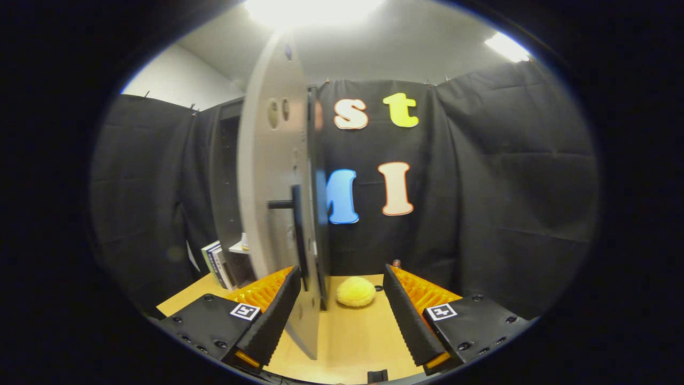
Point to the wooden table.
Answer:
(352, 342)

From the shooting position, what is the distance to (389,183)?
838 mm

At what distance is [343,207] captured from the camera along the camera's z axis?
856mm

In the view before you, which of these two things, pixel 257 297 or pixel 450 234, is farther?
pixel 450 234

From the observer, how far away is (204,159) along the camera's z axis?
73.6cm

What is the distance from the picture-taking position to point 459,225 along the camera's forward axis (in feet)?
2.47

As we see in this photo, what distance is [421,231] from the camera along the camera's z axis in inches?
32.72

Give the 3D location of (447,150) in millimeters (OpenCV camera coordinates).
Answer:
(515, -287, 758)

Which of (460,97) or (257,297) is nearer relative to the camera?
(257,297)

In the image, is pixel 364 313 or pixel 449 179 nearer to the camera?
pixel 364 313

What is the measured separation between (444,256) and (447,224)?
213 millimetres

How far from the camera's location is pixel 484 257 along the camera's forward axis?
659 millimetres

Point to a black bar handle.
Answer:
(295,213)

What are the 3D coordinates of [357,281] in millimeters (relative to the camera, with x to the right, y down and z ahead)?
(50, 412, 690)

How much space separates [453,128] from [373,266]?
94.8cm

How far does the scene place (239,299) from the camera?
8.3 centimetres

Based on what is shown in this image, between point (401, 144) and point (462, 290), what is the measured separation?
3.146 ft

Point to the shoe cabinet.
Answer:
(224, 176)

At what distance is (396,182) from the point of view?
0.83 metres

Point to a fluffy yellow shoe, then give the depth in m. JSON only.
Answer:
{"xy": [355, 291], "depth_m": 0.632}

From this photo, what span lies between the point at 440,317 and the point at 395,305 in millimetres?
57
